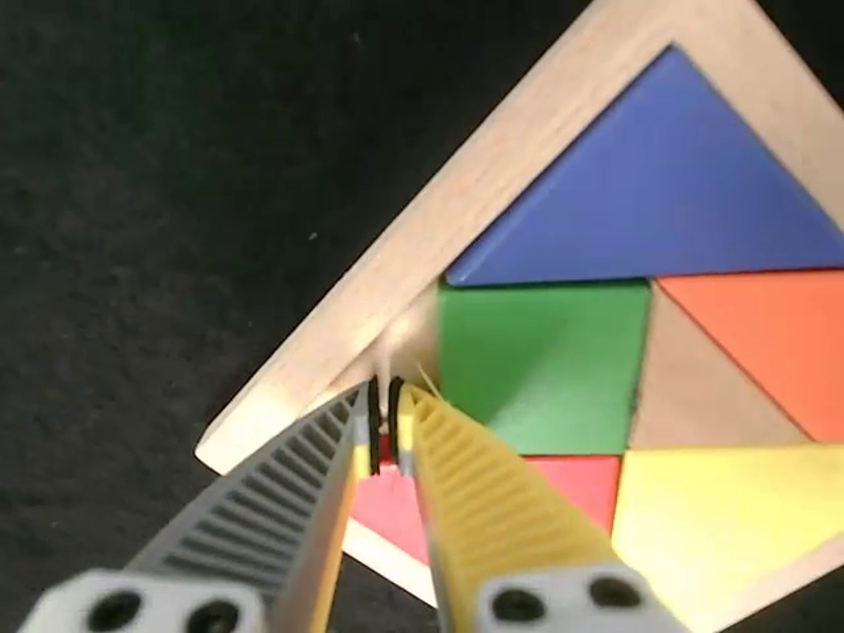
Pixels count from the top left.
- narrower than 7 centimetres, the green square at <541, 363>? Write 1 for yes and 0 for no.
= 1
- Depth to the dark blue triangle at <660, 185>, please. Answer in centimetres. A rough figure will do. Leave out the unit.
= 11
- I need the actual distance from the dark blue triangle at <660, 185> to the green square at <541, 363>, not the on-screen one. Answer in centimetres. A rough figure will do. Leave out the unit.
= 4
